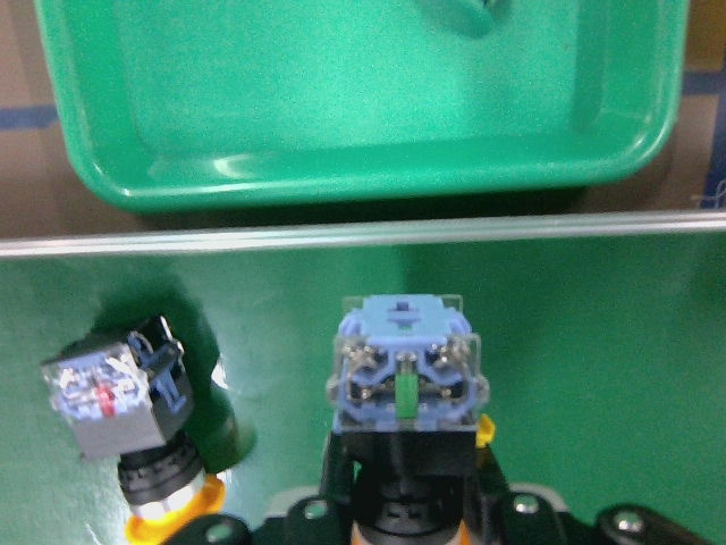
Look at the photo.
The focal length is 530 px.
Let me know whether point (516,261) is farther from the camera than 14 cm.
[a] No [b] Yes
b
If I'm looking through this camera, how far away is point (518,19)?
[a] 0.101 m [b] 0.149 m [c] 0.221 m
c
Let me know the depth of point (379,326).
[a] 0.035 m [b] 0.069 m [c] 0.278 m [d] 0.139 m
d
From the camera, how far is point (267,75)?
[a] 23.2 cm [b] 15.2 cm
a
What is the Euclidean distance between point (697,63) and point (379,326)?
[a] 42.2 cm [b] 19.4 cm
b
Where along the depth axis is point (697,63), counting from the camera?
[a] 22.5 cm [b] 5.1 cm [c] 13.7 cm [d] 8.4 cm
a
